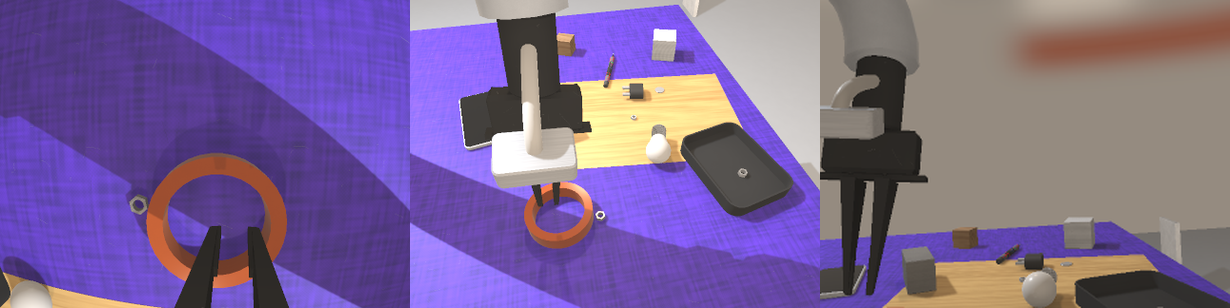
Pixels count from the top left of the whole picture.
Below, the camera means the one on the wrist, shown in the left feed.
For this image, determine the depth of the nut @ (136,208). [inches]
About 8.4 in from the camera.

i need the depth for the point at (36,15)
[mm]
Depth: 202 mm.

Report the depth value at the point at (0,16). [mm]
Somewhere near 202 mm.

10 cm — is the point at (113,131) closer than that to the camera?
no

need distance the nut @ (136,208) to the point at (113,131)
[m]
Around 0.061 m, point to point.

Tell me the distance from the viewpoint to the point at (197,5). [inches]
Depth: 7.9 in.

